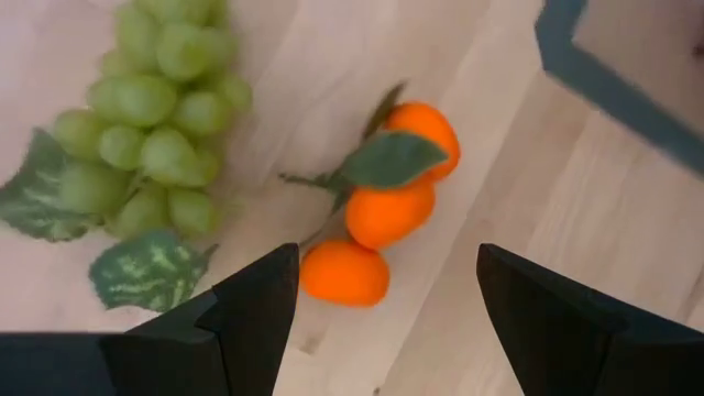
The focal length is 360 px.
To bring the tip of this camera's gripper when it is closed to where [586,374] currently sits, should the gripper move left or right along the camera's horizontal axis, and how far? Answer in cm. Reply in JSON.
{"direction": "right", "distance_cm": 3.1}

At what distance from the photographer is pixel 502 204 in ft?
0.717

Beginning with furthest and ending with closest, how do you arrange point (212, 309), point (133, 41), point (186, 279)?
point (186, 279)
point (133, 41)
point (212, 309)

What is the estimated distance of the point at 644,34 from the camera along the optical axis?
23.2cm

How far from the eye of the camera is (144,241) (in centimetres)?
13.9

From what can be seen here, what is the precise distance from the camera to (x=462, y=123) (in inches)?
8.26

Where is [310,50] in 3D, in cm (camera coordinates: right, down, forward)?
(-2.3, -8.0, 18.9)

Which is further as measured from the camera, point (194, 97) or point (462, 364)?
point (462, 364)

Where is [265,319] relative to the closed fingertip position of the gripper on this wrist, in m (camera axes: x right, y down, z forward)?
(-0.030, 0.007, -0.030)

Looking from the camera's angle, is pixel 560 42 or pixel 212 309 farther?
pixel 560 42

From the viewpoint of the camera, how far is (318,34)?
0.621ft

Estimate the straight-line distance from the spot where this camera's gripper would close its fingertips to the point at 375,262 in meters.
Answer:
0.058

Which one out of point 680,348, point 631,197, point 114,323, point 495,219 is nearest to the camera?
point 680,348

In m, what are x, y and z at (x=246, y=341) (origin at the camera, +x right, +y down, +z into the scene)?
(-0.021, 0.028, 0.070)

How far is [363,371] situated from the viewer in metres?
0.207

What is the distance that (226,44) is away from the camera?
14.4 cm

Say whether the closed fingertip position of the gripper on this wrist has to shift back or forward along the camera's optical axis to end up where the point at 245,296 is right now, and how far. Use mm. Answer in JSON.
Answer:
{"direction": "back", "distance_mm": 37}

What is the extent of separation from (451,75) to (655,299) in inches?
8.48

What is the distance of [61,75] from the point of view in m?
0.166

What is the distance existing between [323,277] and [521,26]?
0.618 feet

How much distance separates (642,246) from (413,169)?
20.6cm

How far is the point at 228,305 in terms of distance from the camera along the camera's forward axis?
0.069 metres

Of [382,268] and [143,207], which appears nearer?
[143,207]

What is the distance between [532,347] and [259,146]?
15.3cm

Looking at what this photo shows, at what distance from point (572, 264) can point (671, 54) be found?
15.7cm

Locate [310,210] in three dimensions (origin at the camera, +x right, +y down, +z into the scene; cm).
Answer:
(-2.4, 0.5, 19.4)

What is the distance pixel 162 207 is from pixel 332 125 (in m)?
0.094
